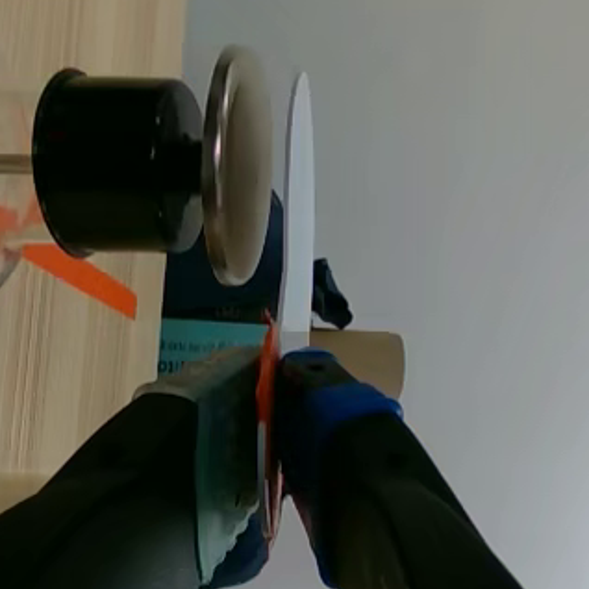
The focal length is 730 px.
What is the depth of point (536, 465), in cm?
142.8
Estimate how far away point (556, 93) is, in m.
1.073
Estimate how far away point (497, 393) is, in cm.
133.9
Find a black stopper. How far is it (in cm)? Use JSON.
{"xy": [117, 139], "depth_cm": 14.3}
